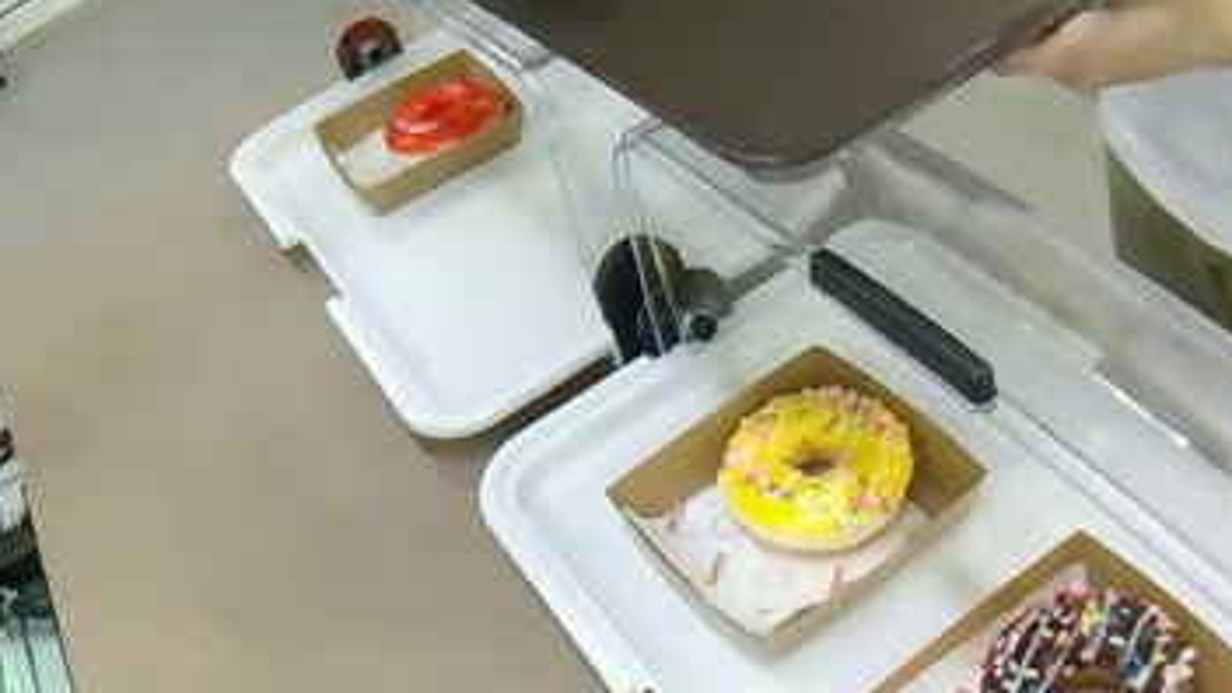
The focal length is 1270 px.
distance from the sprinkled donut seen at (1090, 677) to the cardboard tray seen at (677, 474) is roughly 24cm
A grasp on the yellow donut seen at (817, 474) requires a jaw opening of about 9cm.
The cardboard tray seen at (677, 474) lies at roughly 64cm from the camera.
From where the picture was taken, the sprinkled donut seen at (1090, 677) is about 47cm away.
